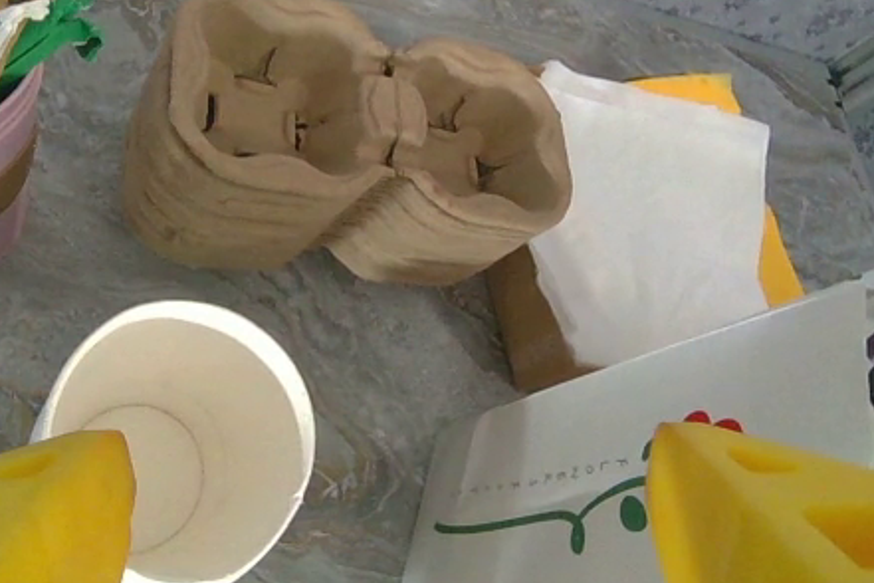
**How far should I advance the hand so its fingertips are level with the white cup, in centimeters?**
18.0 centimetres

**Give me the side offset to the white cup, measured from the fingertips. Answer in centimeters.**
Left 7.4 centimetres

